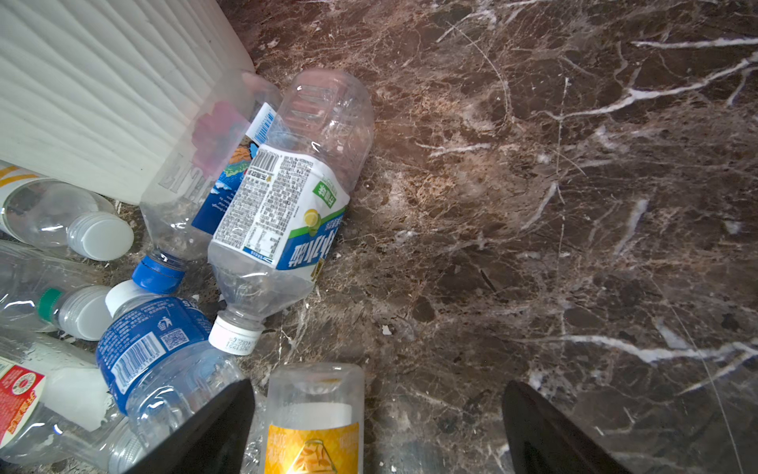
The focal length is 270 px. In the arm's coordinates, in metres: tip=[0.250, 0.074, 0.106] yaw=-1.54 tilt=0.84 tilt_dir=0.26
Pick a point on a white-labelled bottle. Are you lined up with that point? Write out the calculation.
White-labelled bottle: pixel (274, 234)
Going straight down, the gripper lands at: (408, 373)
Error right in the image: about -0.070 m
Error up in the image: about 0.077 m
Image right, in the arm's axes = (cos(yaw), sin(yaw)) = (cos(-1.54), sin(-1.54)) = (0.031, -1.000)
Image up, in the arm's axes = (-sin(yaw), cos(yaw)) = (1.000, 0.031)
Move = error right * image right + error up * image up = -0.070 * (0.031, -1.000) + 0.077 * (1.000, 0.031) = (0.075, 0.072) m
New position = tip + move = (0.250, 0.074) + (0.075, 0.072) = (0.325, 0.146) m
Length of the move = sqrt(0.075^2 + 0.072^2) = 0.104 m
Lined up (within 0.02 m)? 0.104 >= 0.02, so no
